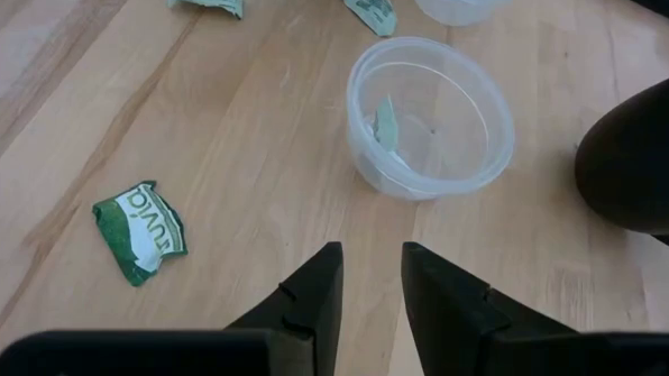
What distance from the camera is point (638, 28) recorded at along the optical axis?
0.42m

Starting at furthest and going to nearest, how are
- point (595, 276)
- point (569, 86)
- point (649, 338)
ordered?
1. point (569, 86)
2. point (595, 276)
3. point (649, 338)

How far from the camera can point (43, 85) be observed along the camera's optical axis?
0.21 metres

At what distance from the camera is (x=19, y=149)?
195mm

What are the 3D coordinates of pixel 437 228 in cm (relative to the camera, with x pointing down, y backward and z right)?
(2.7, -24.3, 6.9)

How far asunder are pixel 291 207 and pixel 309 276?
0.14 metres

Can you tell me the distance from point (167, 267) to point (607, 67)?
442 mm

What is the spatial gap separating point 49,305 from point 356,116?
0.587 feet

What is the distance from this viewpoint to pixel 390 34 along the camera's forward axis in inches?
11.95

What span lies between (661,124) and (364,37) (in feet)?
0.69

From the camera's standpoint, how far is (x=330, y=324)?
2.95 inches

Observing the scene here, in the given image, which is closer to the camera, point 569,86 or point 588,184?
point 588,184

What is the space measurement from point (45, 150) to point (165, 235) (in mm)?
83

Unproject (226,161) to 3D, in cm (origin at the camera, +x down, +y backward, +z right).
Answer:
(-1.7, -22.4, -6.7)

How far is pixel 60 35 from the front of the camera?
0.747 ft

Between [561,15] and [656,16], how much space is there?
15.8 cm

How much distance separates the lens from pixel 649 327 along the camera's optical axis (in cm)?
25.6

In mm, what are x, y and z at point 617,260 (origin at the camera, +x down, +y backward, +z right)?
(56, -272, 216)

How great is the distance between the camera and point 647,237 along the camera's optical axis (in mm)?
289

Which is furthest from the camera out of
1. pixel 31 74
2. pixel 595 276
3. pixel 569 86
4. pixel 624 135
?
pixel 569 86

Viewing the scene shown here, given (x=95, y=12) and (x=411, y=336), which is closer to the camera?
(x=411, y=336)

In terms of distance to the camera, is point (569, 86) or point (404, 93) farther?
point (569, 86)

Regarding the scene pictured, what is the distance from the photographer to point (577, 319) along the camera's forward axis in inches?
9.59
